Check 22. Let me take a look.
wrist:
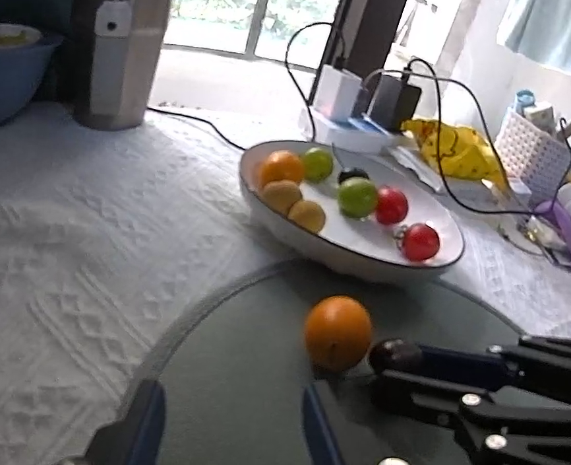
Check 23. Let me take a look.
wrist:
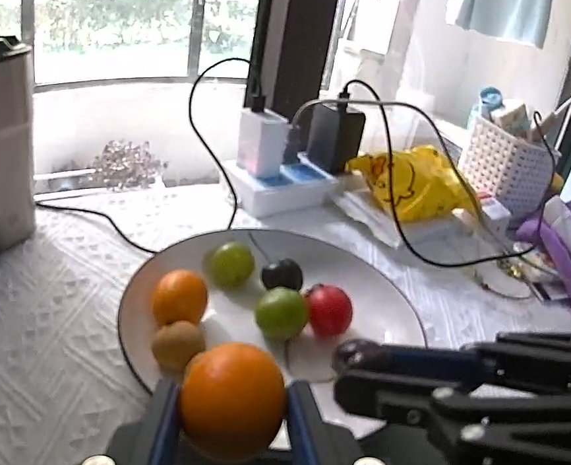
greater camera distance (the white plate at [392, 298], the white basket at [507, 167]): the white basket
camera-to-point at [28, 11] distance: 124.5 centimeters
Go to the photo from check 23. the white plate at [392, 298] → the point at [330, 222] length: 13.7 centimeters
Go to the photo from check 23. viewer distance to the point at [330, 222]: 38.1 centimeters
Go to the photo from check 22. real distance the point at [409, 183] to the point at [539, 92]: 201.2 centimeters
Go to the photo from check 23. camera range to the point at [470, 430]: 9.5 centimeters
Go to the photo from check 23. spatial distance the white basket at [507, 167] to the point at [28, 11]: 175.0 centimeters
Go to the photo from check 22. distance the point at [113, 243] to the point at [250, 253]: 8.3 centimeters
